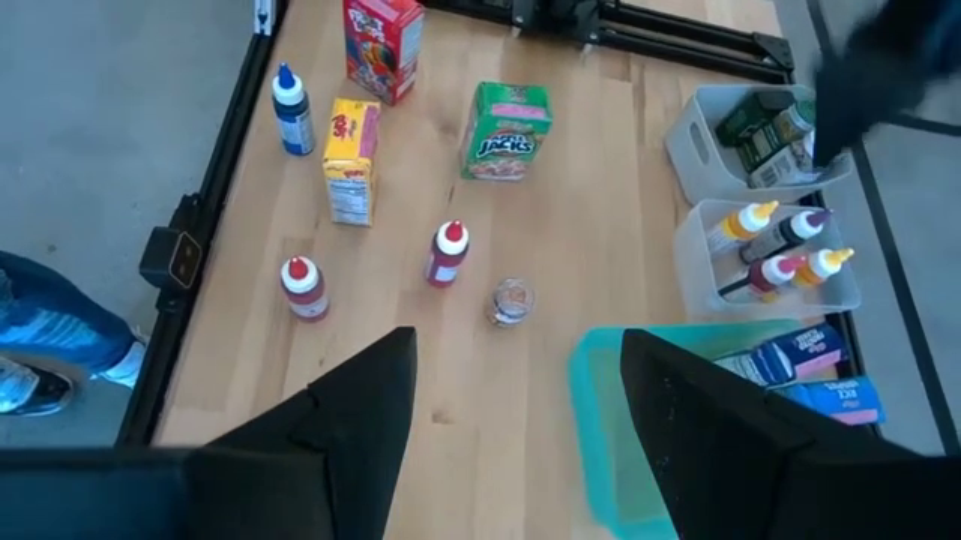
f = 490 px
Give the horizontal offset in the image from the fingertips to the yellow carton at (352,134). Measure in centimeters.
12.0 left
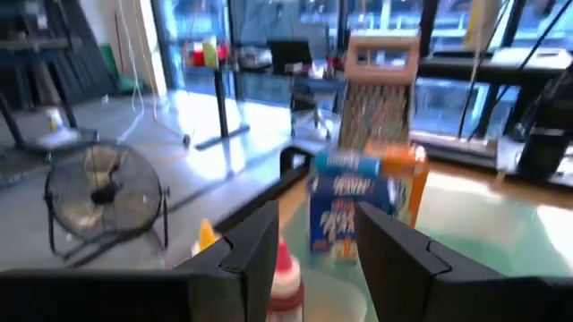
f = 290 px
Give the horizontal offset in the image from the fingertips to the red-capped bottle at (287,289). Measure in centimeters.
1.1 left
